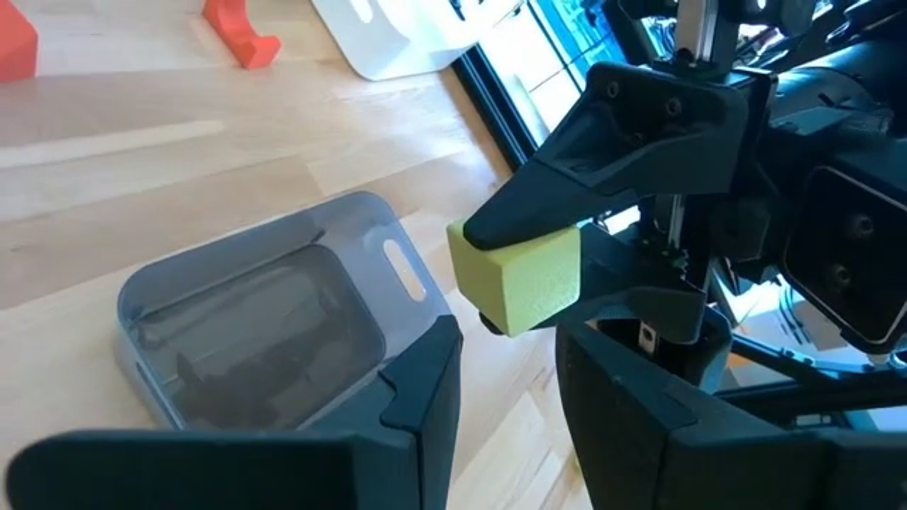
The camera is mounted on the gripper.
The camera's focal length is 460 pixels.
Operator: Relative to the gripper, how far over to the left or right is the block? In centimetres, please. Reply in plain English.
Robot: Best guess: 0.9 centimetres right.
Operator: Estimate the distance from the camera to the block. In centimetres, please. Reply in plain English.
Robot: I'd estimate 14.8 centimetres.
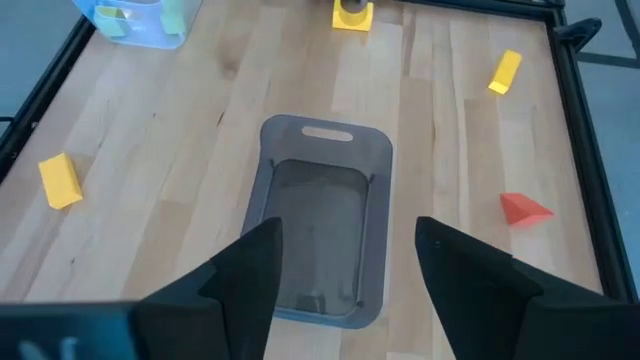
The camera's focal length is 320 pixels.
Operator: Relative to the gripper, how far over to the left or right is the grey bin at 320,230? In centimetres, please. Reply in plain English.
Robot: Best guess: 1.2 centimetres left.
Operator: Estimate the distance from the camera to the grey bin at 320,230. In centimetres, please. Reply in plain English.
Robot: I'd estimate 38.0 centimetres.
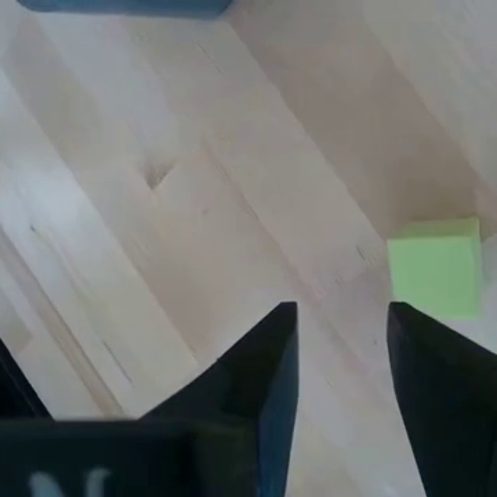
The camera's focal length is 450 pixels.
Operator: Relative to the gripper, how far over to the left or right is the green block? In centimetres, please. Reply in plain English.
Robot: Best guess: 3.9 centimetres right.
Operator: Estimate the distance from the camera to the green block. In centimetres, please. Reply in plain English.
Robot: I'd estimate 16.5 centimetres.
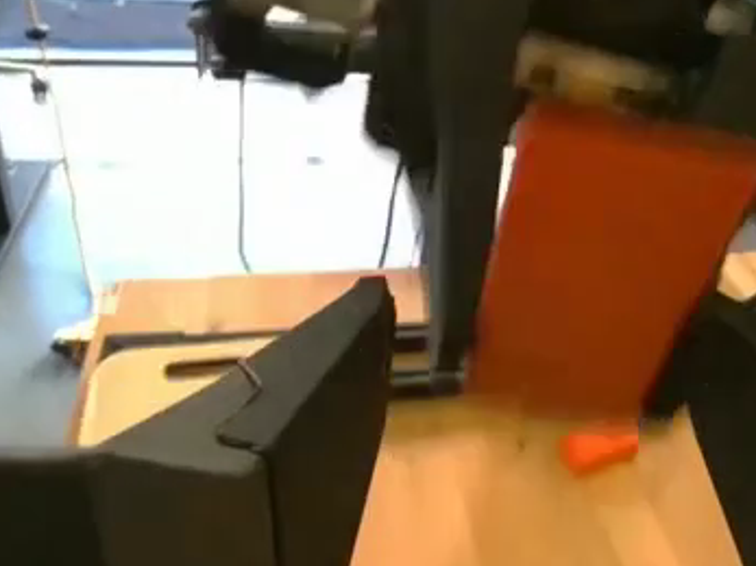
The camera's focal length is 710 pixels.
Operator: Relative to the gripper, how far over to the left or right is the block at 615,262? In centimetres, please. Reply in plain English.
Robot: Best guess: 1.0 centimetres right.
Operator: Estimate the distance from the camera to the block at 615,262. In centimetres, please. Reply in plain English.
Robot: I'd estimate 9.6 centimetres.
